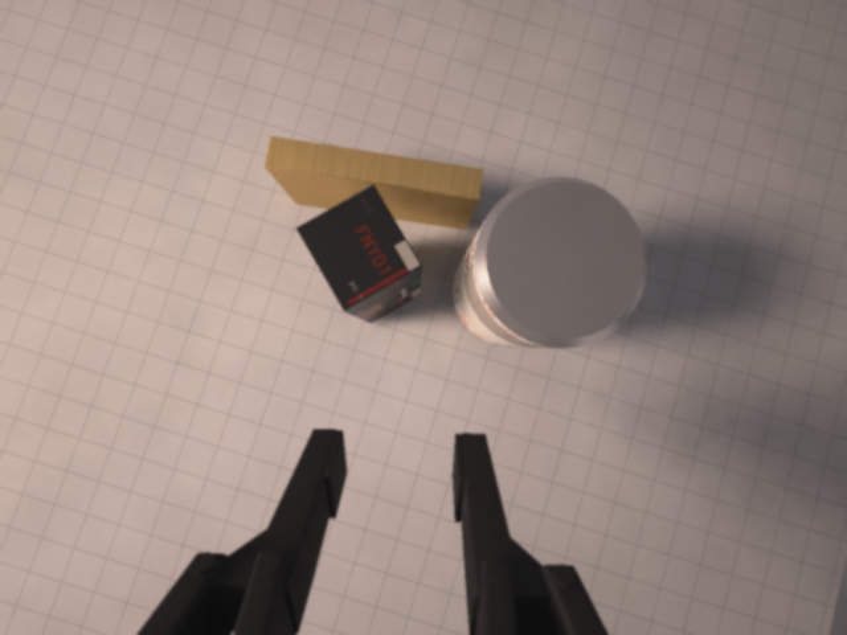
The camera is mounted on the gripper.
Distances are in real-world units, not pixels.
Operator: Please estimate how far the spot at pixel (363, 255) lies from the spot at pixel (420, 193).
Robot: ~7 cm
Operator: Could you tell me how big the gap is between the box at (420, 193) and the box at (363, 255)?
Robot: ~2 cm
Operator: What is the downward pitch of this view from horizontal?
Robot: ~86 degrees
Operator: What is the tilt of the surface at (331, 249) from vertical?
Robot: ~90 degrees
